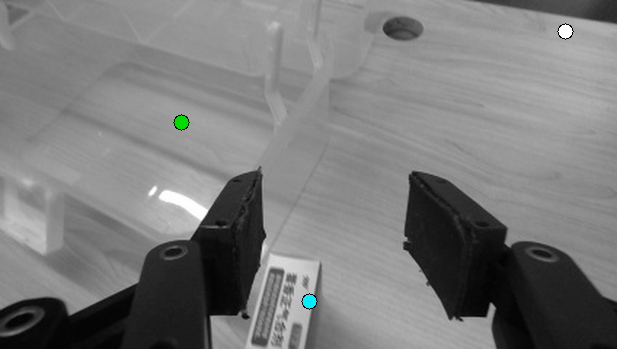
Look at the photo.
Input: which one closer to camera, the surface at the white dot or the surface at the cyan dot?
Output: The surface at the cyan dot.
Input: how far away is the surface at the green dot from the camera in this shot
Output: ~34.3 centimeters.
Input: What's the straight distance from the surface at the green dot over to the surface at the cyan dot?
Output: ~26.5 centimeters.
